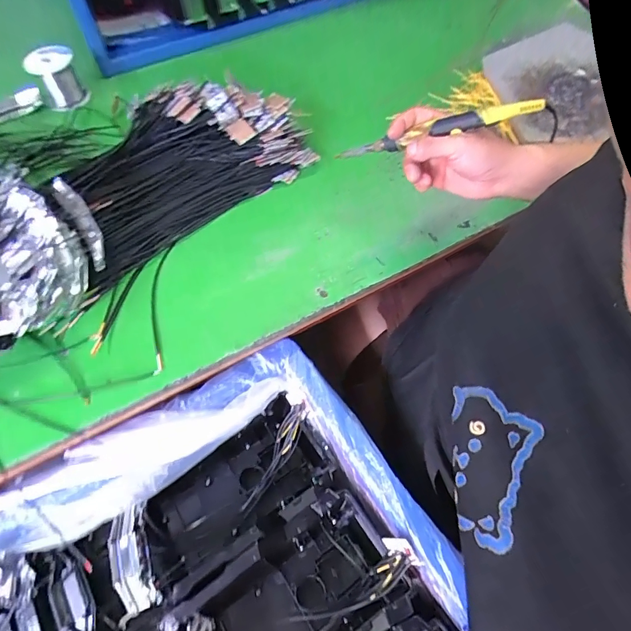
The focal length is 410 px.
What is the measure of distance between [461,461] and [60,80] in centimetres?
74.8

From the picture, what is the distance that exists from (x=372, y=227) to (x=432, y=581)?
36.8cm

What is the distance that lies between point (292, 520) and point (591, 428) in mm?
336

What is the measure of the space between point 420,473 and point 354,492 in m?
0.126

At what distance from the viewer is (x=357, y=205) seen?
0.514m

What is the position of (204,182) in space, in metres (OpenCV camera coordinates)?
(-0.139, -0.167, 0.515)

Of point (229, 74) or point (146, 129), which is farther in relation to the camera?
point (229, 74)

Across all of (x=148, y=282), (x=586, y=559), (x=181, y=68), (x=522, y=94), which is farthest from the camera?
(x=181, y=68)

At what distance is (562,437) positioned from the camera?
0.622 ft

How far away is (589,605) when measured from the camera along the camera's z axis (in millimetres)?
154

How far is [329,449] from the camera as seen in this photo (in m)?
0.432

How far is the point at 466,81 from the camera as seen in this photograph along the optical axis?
642mm

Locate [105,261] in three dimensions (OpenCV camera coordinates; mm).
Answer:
(-234, -60, 458)

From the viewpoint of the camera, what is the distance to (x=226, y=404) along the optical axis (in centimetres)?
42.8

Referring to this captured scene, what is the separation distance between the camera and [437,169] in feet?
1.439

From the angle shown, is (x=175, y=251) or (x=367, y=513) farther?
(x=175, y=251)

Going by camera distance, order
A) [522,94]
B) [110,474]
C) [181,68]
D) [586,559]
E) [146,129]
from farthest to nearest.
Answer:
[181,68], [522,94], [146,129], [110,474], [586,559]

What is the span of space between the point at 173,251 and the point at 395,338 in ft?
0.908

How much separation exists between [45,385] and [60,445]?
0.209ft

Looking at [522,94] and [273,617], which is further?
[522,94]

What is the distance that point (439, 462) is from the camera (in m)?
0.398

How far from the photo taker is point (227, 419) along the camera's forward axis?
424 millimetres

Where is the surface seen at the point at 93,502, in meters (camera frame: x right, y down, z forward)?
(-0.208, 0.176, 0.386)
